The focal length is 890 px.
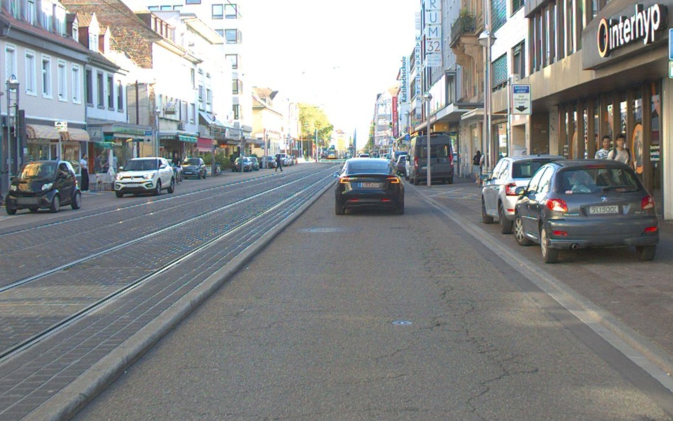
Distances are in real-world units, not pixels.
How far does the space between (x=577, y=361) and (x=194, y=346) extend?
10.2 feet

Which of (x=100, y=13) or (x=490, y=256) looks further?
(x=100, y=13)

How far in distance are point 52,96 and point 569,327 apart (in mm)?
43751

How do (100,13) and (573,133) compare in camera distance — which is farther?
(100,13)

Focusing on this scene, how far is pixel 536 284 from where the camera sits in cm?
1089

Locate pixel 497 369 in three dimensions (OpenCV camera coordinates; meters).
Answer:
(1.19, 1.11, 6.52)

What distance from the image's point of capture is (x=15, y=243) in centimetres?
1638

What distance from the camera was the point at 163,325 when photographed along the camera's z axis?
7.93 m

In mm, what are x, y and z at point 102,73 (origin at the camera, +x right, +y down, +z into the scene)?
(-14755, -8241, 56503)

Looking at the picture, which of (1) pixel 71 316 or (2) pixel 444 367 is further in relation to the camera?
(1) pixel 71 316

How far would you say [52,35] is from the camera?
49007 millimetres

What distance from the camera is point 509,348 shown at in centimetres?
740

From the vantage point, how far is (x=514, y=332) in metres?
8.00

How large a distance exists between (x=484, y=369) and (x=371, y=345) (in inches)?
45.5

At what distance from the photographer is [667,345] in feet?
23.7

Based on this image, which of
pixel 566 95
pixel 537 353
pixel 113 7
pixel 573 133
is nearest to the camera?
pixel 537 353

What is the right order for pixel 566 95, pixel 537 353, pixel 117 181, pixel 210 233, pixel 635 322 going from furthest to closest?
pixel 117 181 → pixel 566 95 → pixel 210 233 → pixel 635 322 → pixel 537 353

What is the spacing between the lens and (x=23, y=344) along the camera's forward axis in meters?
7.33

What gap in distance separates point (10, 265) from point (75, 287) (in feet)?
9.45

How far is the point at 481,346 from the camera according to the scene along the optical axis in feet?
24.4

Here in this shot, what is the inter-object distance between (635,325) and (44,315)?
5580 millimetres

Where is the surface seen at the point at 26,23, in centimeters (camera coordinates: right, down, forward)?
(-1578, -907, 4572)

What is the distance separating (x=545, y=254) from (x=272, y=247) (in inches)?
188
